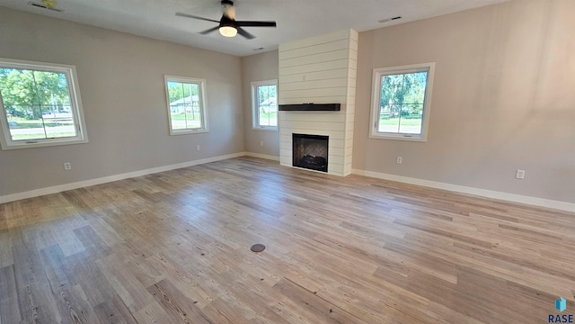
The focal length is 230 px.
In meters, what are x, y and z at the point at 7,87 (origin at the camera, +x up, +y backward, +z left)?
(1.10, -3.48, 4.15)

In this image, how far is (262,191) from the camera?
3.99 meters

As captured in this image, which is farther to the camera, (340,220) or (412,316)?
(340,220)

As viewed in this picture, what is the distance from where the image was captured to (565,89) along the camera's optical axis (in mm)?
3023

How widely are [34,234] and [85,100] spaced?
2508mm

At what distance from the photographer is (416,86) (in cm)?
409

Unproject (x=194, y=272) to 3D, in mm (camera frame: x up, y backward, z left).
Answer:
(-951, -2027, 804)

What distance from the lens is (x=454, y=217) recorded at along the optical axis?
2.98m

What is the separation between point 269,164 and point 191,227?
3320mm

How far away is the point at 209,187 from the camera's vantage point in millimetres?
4176

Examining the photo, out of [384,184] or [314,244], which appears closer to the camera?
[314,244]

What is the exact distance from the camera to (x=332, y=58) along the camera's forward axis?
455 cm

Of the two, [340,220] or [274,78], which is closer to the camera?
[340,220]

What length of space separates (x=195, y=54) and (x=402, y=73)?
4.55m

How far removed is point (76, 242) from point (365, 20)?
4925mm

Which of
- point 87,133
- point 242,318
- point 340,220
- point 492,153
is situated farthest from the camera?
point 87,133

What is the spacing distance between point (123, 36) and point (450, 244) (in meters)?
6.09

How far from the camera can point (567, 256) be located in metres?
2.21

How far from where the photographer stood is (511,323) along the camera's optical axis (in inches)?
59.8

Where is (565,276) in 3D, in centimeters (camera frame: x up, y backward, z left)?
(-95, -195, -231)

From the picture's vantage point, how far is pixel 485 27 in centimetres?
338

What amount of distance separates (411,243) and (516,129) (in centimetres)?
257

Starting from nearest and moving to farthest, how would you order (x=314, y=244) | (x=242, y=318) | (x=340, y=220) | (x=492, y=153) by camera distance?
(x=242, y=318)
(x=314, y=244)
(x=340, y=220)
(x=492, y=153)
